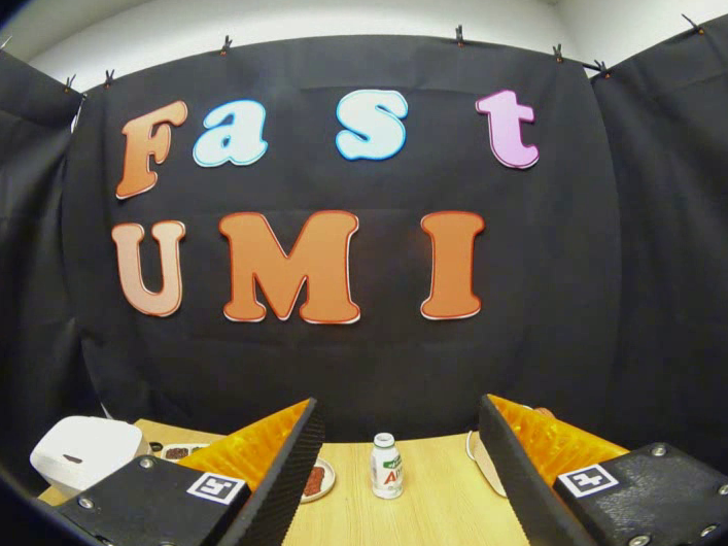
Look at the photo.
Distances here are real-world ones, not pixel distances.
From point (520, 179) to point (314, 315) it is 691 mm.
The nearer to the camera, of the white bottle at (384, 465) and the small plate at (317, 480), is the white bottle.
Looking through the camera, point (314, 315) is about 813 mm away.
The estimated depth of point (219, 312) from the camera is 821 mm.
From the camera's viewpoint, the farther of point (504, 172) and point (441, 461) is point (504, 172).
